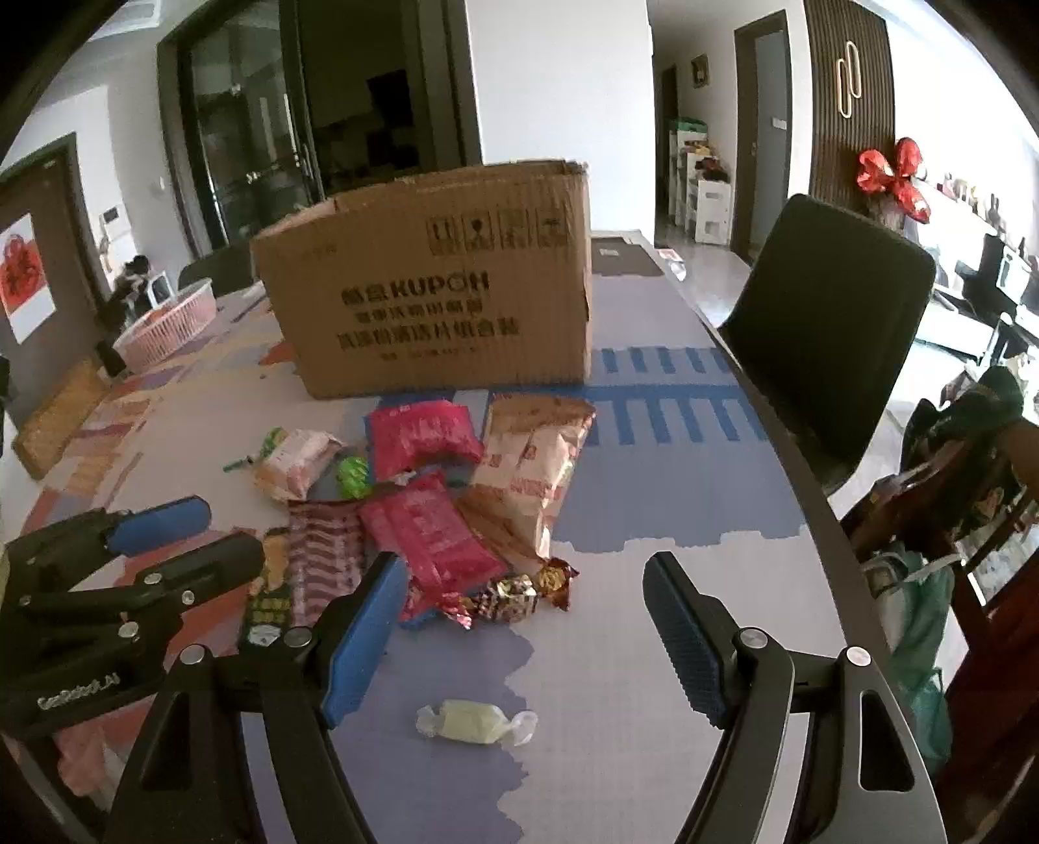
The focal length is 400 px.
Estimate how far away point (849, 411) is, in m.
0.46
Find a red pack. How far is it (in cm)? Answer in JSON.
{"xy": [416, 435], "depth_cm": 22.1}
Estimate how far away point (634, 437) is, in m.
0.25
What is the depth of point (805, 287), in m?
0.52
